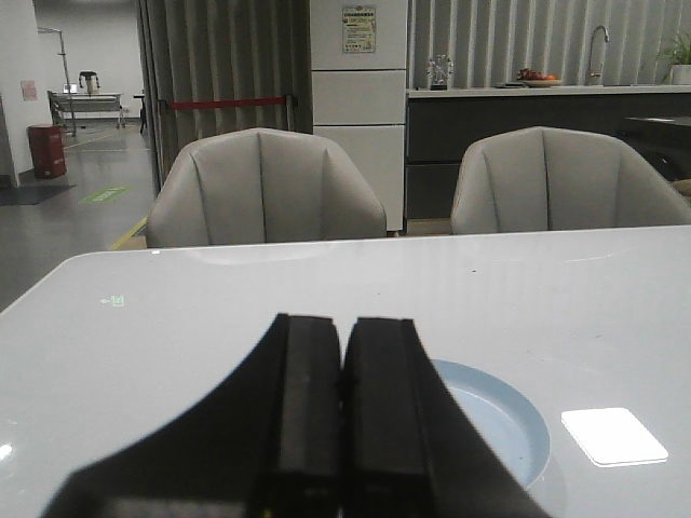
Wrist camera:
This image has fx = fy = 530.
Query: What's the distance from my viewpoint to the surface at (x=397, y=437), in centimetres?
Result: 7.8 cm
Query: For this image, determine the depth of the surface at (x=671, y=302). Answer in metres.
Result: 0.660 m
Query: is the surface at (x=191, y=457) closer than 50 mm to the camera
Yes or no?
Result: no
